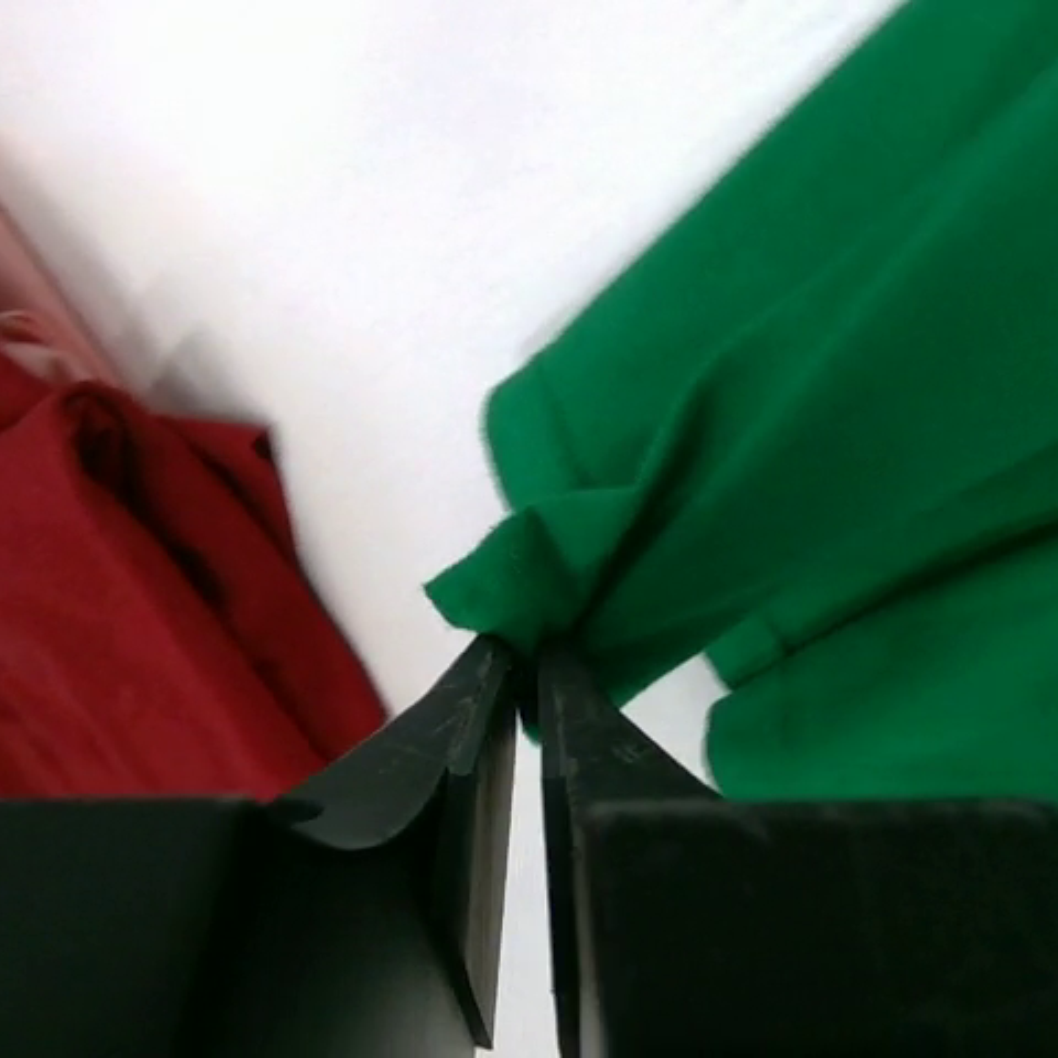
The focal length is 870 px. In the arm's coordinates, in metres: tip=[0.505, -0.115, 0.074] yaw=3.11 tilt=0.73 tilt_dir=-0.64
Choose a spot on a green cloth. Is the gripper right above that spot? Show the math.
Green cloth: at (900, 439)
Where the gripper would land: (673, 526)
Offset right in the picture ≈ 0.045 m
Offset up in the picture ≈ 0.033 m
Picture right, in the arm's axes = (cos(yaw), sin(yaw)) = (cos(3.11), sin(3.11)) = (-1.000, 0.032)
Picture up, in the arm's axes = (-sin(yaw), cos(yaw)) = (-0.032, -1.000)
Move = offset right · picture right + offset up · picture up = 0.045 · (-1.000, 0.032) + 0.033 · (-0.032, -1.000) = (-0.046, -0.032) m
Target = tip + move = (0.505, -0.115) + (-0.046, -0.032) = (0.459, -0.147) m
Distance to move = √((-0.046)² + (-0.032)²) = 0.056 m
Lined up (within 0.02 m)? 0.056 ≥ 0.02, so no
